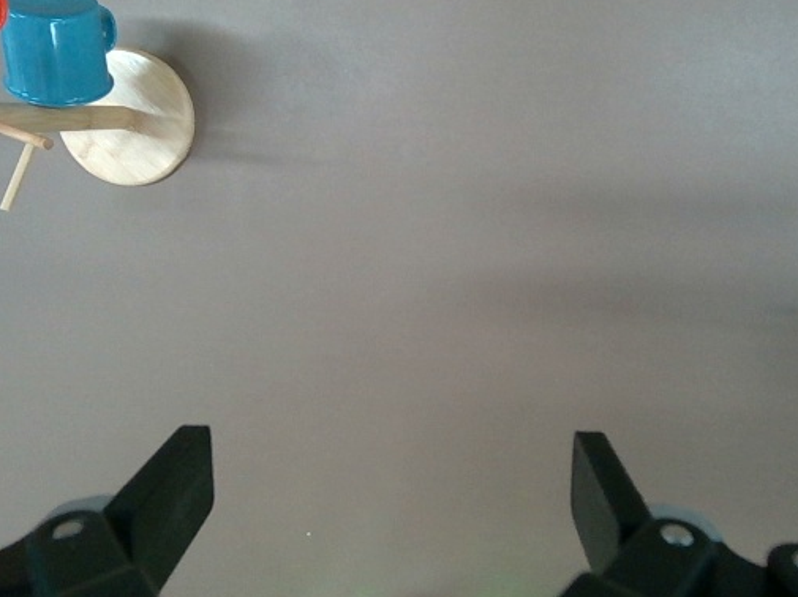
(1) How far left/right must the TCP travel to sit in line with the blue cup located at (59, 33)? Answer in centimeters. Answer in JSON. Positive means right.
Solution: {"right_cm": -25.6}
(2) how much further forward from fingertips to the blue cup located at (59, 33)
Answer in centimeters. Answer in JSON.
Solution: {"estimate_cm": 28.5}
